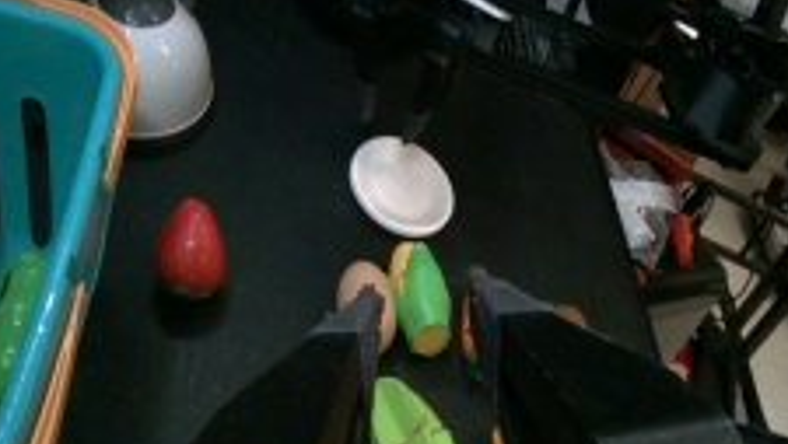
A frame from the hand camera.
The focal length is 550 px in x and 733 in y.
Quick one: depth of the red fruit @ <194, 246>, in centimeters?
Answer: about 35.8 centimeters
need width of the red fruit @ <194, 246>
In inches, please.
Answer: about 1.7 inches
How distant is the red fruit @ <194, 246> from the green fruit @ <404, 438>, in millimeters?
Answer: about 165 millimeters
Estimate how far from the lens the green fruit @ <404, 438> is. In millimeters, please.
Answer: about 336 millimeters
